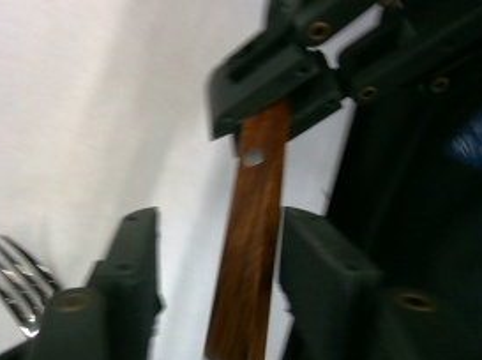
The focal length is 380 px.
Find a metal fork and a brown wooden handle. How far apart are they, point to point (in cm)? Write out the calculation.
Metal fork: at (22, 279), depth ≈ 17.1 cm
Brown wooden handle: at (260, 156), depth ≈ 10.4 cm
Offset across the image ≈ 10.4 cm
Depth offset = 17.1 − 10.4 = 6.7 cm
Distance = √(offset across the image² + depth offset²) = √(10.4² + 6.7²) = 12.4 cm
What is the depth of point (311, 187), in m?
0.19
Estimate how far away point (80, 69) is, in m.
0.18
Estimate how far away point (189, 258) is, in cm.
18.2
